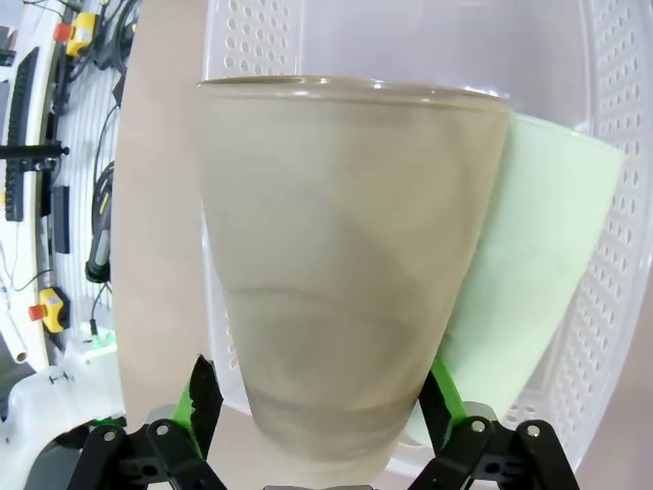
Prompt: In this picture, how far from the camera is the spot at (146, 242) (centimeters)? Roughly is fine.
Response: Approximately 33 cm.

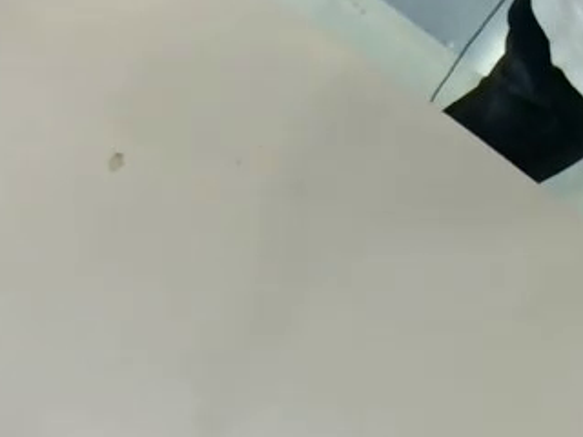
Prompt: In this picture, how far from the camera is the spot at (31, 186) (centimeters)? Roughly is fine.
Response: Approximately 48 cm.

